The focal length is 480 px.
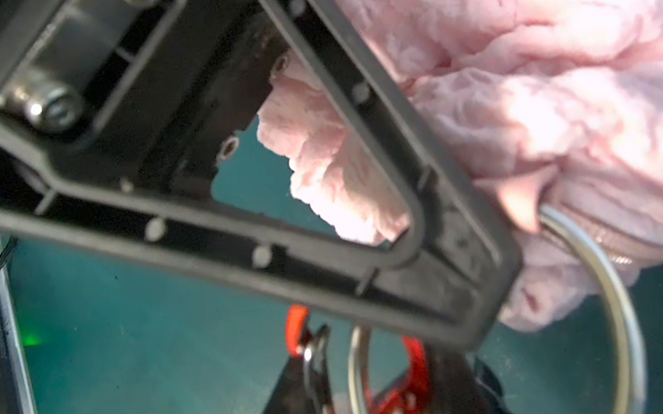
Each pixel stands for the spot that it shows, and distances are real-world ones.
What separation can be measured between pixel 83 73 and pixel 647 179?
0.092m

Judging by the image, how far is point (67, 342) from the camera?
0.412m

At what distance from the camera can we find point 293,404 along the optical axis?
0.080 meters

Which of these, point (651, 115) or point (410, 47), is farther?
point (410, 47)

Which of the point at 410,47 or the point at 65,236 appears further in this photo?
the point at 410,47

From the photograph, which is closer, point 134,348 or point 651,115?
point 651,115

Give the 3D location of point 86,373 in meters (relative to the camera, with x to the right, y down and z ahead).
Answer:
(-0.182, 0.111, 0.393)

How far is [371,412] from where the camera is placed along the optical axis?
86 millimetres

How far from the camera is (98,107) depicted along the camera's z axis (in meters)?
0.074

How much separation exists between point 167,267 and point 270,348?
0.267 meters

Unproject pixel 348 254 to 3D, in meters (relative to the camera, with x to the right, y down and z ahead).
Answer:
(0.002, 0.005, 0.069)

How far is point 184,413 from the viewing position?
34.4cm

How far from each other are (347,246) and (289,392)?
0.026 metres

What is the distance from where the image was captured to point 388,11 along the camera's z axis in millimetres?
100

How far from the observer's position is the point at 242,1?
77mm

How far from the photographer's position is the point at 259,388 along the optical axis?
0.326 metres

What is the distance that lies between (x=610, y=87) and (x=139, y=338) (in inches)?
14.63

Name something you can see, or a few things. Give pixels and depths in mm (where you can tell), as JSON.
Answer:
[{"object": "large metal ring", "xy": [622, 372]}, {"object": "pink puffy bag", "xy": [629, 3], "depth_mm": 87}]
